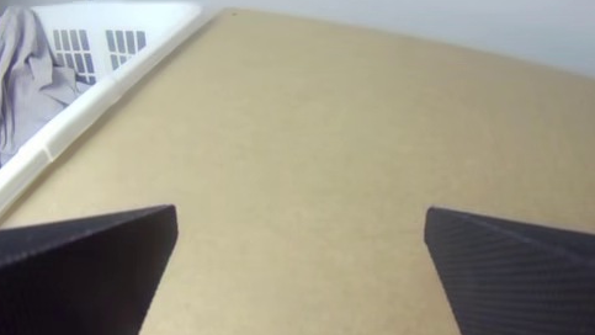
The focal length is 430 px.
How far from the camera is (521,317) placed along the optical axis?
6.8cm

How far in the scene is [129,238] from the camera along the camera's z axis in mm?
83

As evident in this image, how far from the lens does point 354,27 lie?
21.61 inches

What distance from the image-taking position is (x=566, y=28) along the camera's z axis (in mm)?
558

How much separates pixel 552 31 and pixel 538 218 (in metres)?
0.441

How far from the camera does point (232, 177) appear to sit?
1.011 ft

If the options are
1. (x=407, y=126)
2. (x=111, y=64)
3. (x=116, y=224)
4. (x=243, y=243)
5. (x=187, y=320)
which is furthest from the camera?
(x=111, y=64)

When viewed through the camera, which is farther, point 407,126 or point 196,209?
point 407,126

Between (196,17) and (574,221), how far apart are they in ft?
1.502

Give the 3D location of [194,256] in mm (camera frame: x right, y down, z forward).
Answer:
(-62, 55, 250)

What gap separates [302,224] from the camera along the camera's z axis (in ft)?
0.912

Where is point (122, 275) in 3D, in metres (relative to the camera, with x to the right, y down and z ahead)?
(-0.035, 0.023, 0.080)

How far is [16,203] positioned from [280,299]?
0.645 ft

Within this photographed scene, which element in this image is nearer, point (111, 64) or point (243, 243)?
point (243, 243)

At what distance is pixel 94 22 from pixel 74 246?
62.2 cm

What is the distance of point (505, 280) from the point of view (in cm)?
7.3

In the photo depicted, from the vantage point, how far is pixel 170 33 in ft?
1.442
